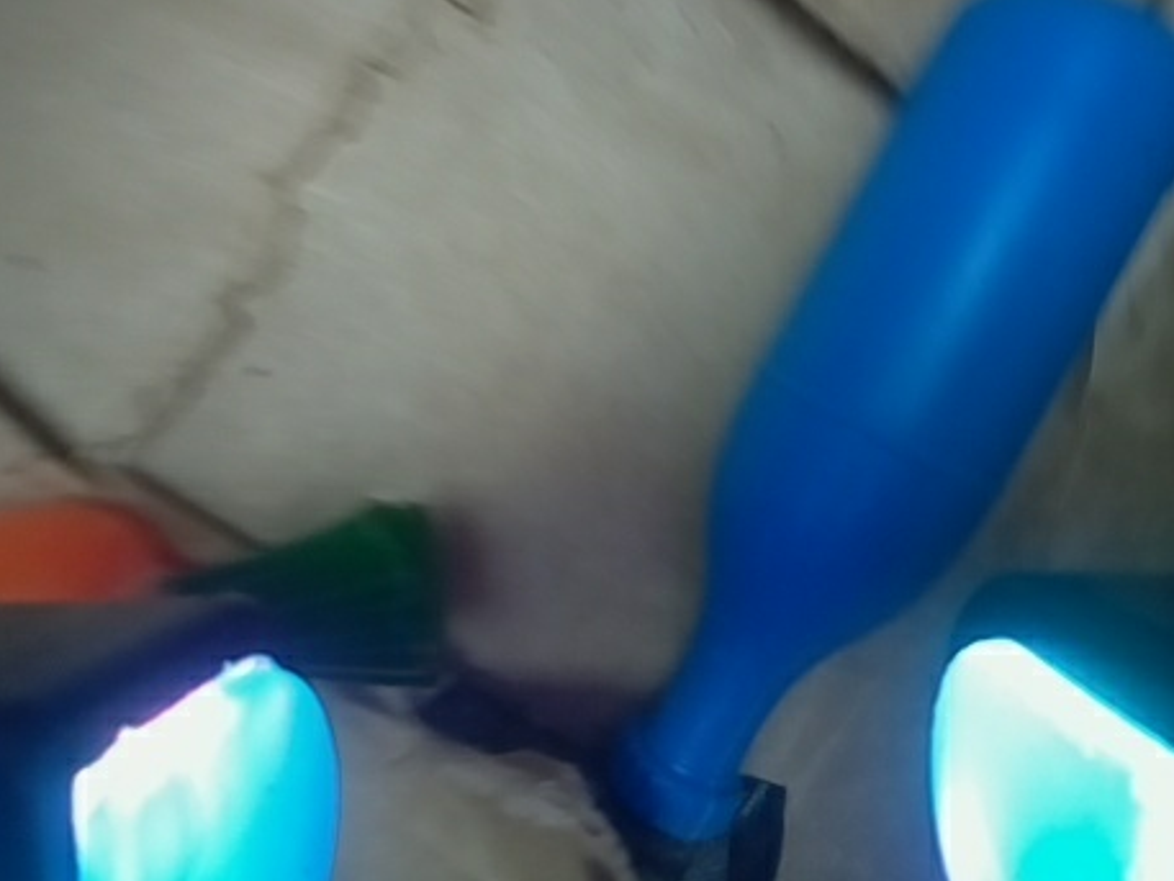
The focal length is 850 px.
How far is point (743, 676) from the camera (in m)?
0.11
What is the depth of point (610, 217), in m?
0.12
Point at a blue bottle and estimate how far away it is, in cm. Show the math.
Position in the image: (931, 340)
Opposite edges: (770, 349), (1008, 477)
Apparent size = sqrt((1008 - 770)^2 + (477 - 349)^2) = 270 px
Actual size: about 3.2 cm
Distance from the camera = focal length * actual size / apparent size = 850 * 3.2 / 270 = 10.1 cm
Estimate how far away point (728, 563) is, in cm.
10.4
